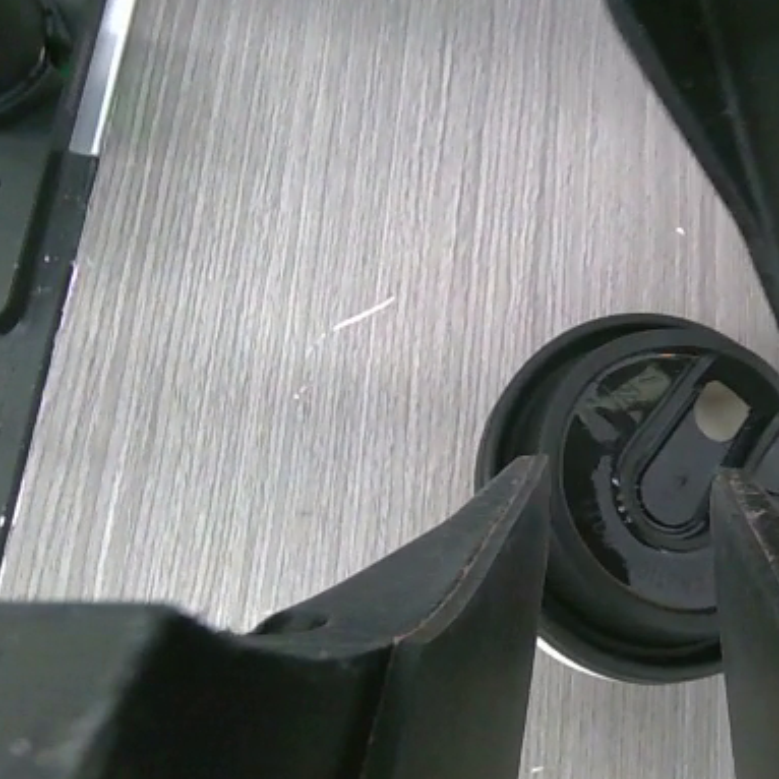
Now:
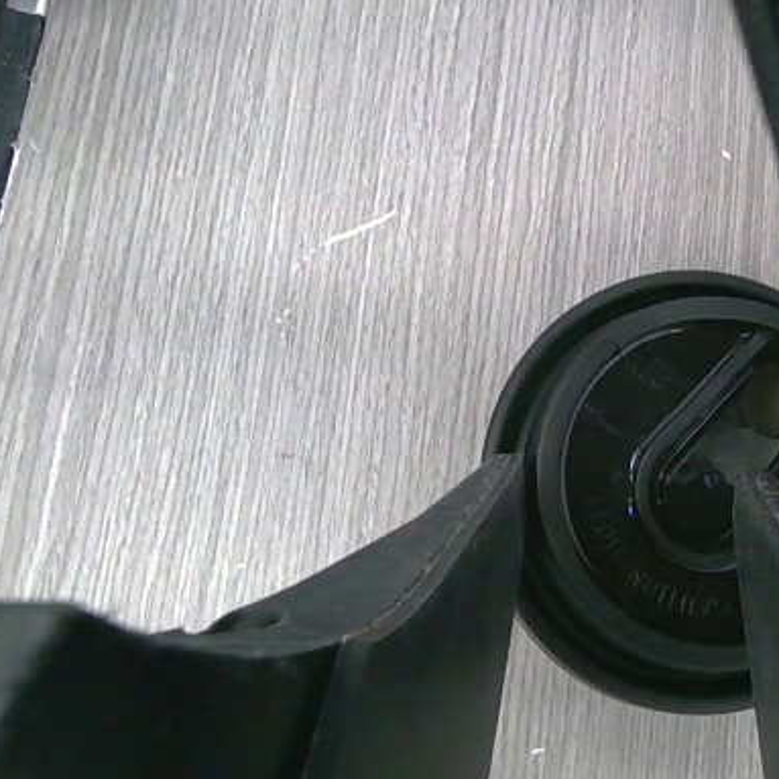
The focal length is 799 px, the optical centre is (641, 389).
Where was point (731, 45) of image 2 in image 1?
[679, 137]
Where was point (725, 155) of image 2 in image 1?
[679, 231]
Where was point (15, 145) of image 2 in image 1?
[74, 263]
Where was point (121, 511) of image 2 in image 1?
[163, 569]
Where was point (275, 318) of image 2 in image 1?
[293, 394]
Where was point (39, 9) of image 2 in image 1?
[94, 150]
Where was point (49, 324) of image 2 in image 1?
[102, 410]
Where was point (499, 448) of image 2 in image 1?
moved
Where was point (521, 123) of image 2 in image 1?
[500, 215]
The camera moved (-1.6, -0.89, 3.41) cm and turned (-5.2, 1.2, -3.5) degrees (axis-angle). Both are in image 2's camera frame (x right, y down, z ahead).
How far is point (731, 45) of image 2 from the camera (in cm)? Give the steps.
Match in image 1: (679, 137)
Lens distortion: small
With the camera's turn undone = (679, 137) rotated by (5.2, -1.2, 3.5) degrees = (681, 57)
Shift in x = 681 - 731 = -50 px
Pixels from centre = 681 - 641 = 40 px
Depth = (focal length * move right - pixels from centre * move ahead) / shift = (799 * (-1.6) - 40 * 3.41) / (-50) = (-1278.4 - 136.4) / (-50) = -1414.8 / (-50) = 28.3 cm
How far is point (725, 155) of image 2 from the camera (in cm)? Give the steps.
Match in image 1: (679, 231)
Lens distortion: small
With the camera's turn undone = (679, 231) rotated by (5.2, -1.2, 3.5) degrees = (675, 156)
Shift in x = 675 - 725 = -50 px
Pixels from centre = 675 - 641 = 34 px
Depth = (focal length * move right - pixels from centre * move ahead) / shift = (799 * (-1.6) - 34 * 3.41) / (-50) = (-1278.4 - 115.94) / (-50) = -1394.34 / (-50) = 27.9 cm
